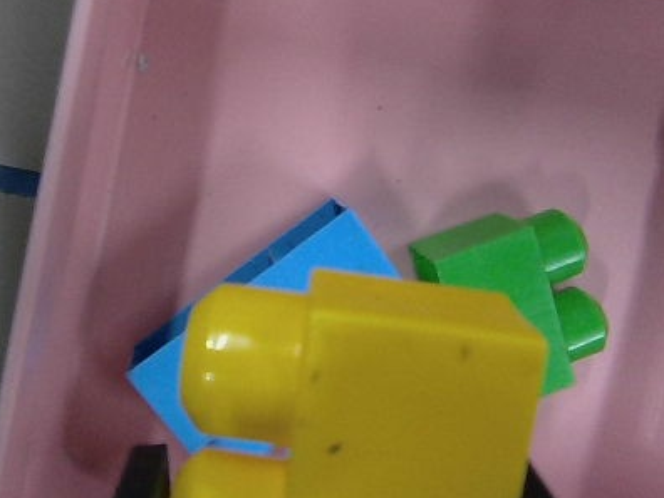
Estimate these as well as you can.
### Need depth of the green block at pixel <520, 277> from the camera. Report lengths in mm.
I'd say 280 mm.

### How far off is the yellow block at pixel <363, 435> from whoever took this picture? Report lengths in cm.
Somewhere near 12.4 cm.

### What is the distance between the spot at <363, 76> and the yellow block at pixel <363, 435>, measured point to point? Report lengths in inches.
Approximately 7.6 in.

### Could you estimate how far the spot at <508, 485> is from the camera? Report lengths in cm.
Estimated at 12.8 cm.

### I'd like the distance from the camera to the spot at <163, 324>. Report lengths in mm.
294 mm.

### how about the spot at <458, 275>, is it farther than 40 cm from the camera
no

